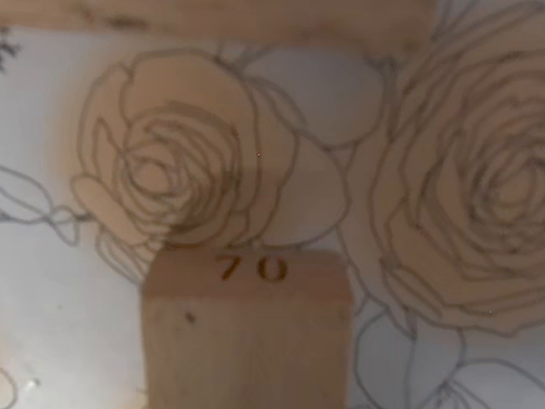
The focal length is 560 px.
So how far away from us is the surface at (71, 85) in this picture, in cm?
around 7.1 centimeters
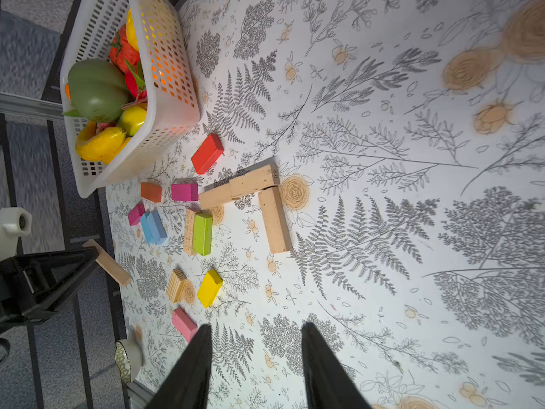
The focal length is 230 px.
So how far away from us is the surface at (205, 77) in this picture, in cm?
around 35.7 centimeters
